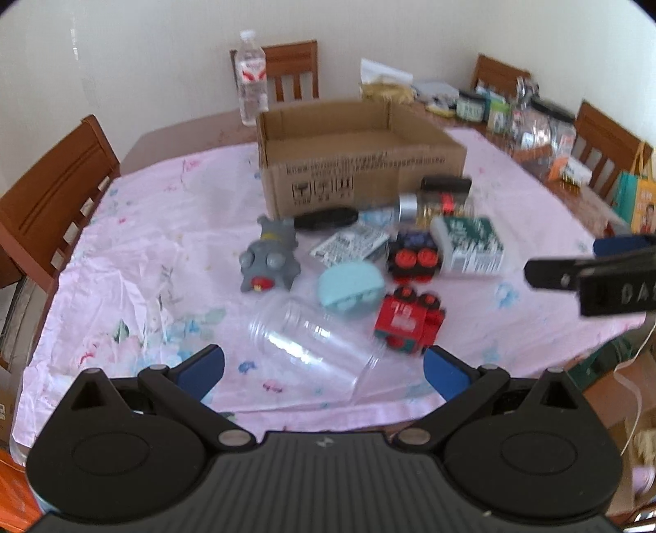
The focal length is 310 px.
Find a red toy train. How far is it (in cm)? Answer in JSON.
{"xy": [408, 322], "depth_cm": 22.4}
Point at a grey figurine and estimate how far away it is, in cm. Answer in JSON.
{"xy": [269, 265], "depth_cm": 26.3}
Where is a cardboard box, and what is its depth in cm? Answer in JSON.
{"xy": [310, 167], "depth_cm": 30.4}
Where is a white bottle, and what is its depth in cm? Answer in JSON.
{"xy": [249, 60], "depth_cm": 50.0}
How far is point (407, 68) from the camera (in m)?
1.280
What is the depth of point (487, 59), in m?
1.131
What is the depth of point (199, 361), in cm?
11.4
